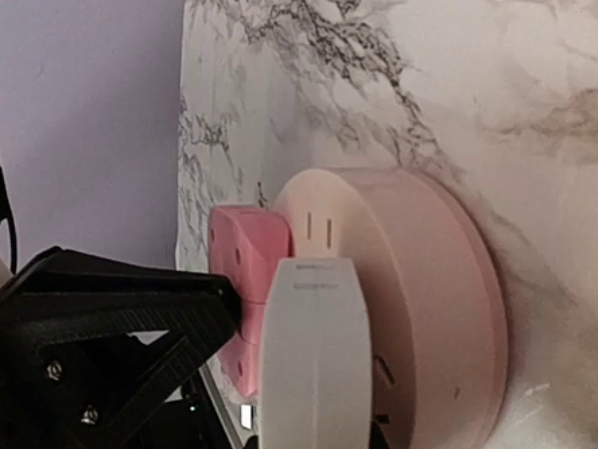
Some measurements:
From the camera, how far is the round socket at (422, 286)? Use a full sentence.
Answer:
The round socket at (422, 286) sits 9.3 centimetres from the camera.
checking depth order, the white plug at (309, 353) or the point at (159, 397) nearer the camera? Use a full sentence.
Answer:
Comparing the white plug at (309, 353) with the point at (159, 397), the nearer to the camera is the white plug at (309, 353).
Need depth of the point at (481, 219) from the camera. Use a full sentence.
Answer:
The point at (481, 219) lies at roughly 11.2 centimetres from the camera.
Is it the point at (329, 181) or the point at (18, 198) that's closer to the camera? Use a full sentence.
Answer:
Of the point at (329, 181) and the point at (18, 198), the one in front from the camera's view is the point at (329, 181).
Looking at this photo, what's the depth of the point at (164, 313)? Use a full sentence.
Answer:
From where the picture was taken, the point at (164, 313) is about 13.7 centimetres away.
